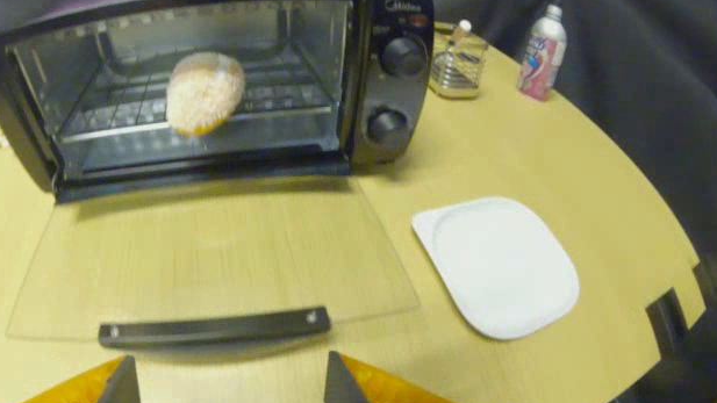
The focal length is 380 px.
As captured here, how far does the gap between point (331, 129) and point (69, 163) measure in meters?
0.238

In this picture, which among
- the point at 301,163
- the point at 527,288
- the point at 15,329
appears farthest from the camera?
the point at 301,163

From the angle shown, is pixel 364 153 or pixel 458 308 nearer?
pixel 458 308

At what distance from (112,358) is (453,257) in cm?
27.1

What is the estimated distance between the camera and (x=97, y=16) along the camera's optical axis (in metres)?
0.175

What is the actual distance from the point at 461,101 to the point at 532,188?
21.2 cm

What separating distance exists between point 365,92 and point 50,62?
0.261 m

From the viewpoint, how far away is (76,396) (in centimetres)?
7.9

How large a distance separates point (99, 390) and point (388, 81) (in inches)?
11.59

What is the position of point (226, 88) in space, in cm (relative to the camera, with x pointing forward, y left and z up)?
(26.3, 9.4, 9.9)

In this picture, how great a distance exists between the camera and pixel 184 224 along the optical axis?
0.981ft

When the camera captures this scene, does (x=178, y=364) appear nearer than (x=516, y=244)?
Yes

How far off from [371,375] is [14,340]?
0.255m

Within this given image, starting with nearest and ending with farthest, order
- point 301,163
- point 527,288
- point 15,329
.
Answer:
point 15,329, point 527,288, point 301,163

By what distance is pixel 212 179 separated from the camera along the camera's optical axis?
303mm

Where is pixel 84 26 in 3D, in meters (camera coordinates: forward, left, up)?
(0.175, 0.165, 0.139)

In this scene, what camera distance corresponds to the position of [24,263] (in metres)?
0.225

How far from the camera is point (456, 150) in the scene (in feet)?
1.460

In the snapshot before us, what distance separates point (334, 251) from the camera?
0.300 m

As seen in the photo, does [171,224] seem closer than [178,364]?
No

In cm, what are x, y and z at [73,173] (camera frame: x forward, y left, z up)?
(25.4, 23.5, 3.1)

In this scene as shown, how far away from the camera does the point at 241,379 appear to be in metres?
0.203

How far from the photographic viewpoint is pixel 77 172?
0.257 meters
